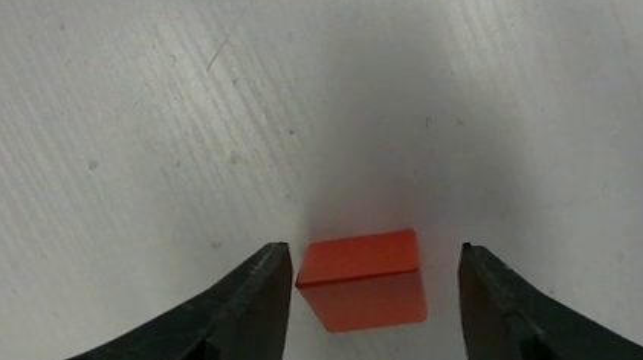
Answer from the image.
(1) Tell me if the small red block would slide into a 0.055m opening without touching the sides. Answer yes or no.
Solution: Yes.
